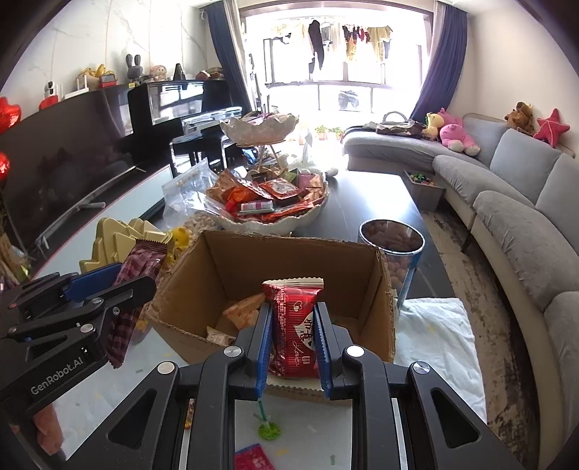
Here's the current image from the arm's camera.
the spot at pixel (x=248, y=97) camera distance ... 2.07 meters
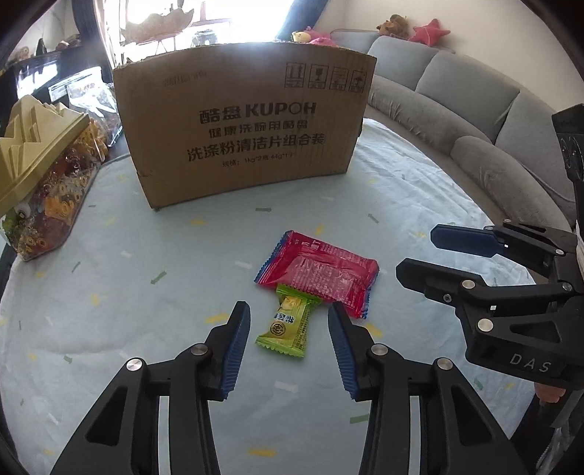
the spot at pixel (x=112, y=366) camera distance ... 0.10 meters
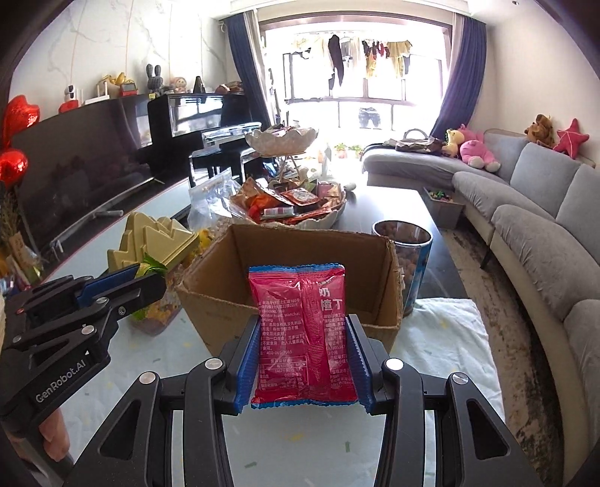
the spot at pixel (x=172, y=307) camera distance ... 0.37 meters
